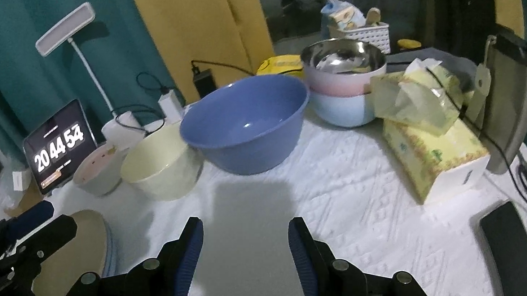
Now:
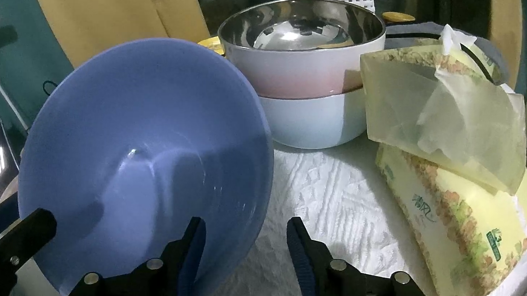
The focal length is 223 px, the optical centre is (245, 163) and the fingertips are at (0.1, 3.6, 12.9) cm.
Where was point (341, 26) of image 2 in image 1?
[364, 58]
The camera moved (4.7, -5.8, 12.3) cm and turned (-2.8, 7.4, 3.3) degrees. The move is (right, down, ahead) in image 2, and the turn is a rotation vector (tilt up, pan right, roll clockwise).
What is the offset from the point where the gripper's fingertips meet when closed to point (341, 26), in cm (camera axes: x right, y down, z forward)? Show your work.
Match in image 1: (364, 58)
Lens distortion: too large to triangulate
Estimated depth ≈ 13.5 cm
Right of the camera ≈ 7.3 cm
Down from the camera ≈ -10.5 cm
From the fingertips = (right, down, depth) − fingertips = (7.3, -10.5, 13.5) − (0.1, 3.6, 12.9) = (7.2, -14.1, 0.6) cm
Between the fingers? no
